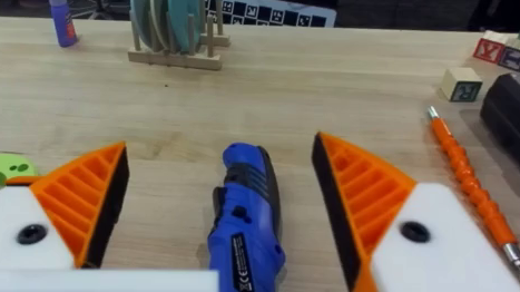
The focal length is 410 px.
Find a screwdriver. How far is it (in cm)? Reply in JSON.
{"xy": [243, 227], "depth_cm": 29.6}
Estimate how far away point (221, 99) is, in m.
0.49
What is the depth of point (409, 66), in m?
0.56
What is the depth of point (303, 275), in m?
0.31
